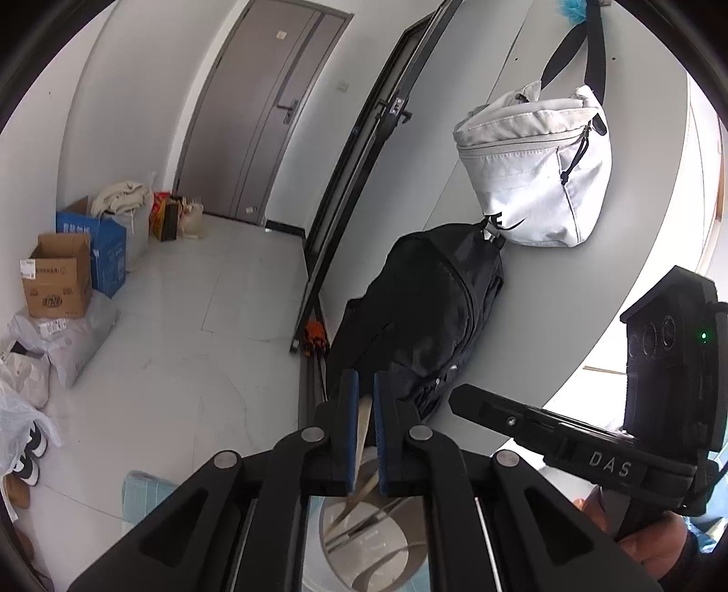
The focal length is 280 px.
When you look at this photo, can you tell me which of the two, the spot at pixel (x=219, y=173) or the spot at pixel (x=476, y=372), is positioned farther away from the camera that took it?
The spot at pixel (x=219, y=173).
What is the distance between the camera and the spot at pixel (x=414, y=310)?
43.8 cm.
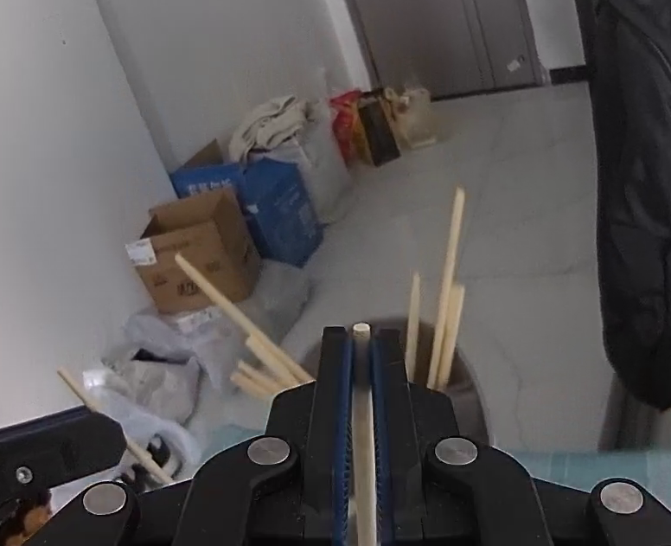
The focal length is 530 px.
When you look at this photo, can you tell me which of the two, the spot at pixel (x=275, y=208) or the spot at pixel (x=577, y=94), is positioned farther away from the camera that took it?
The spot at pixel (x=577, y=94).
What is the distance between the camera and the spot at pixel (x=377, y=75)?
258.1 cm.
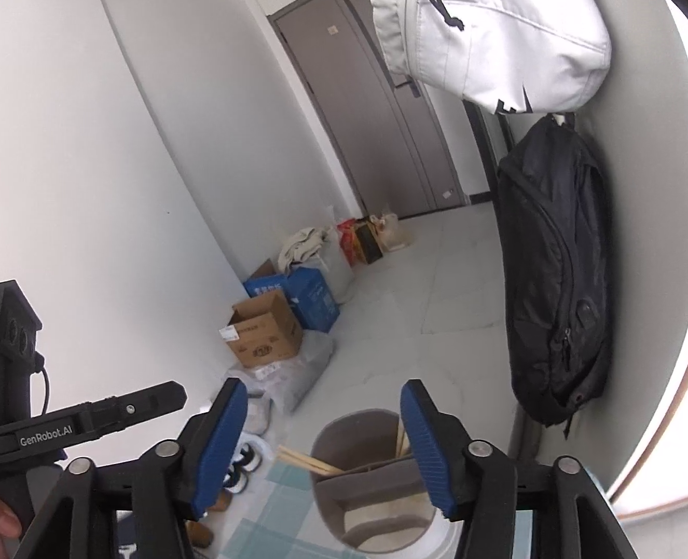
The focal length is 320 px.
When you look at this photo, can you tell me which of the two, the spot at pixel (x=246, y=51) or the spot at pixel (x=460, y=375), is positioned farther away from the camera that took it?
The spot at pixel (x=246, y=51).
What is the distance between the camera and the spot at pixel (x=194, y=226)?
124.9 cm.
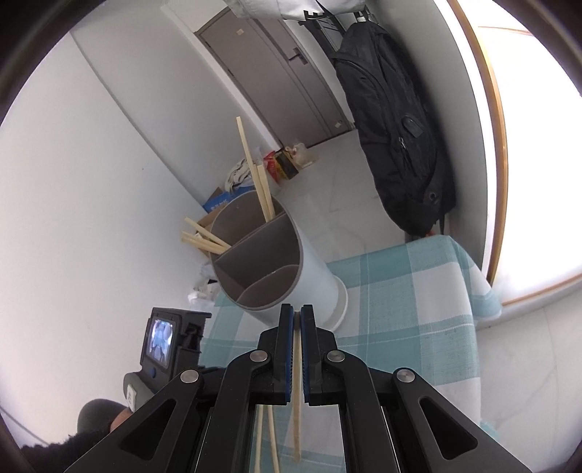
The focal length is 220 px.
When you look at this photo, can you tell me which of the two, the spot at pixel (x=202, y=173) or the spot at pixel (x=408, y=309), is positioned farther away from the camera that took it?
The spot at pixel (x=202, y=173).
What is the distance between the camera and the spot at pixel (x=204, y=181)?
148.0 cm.
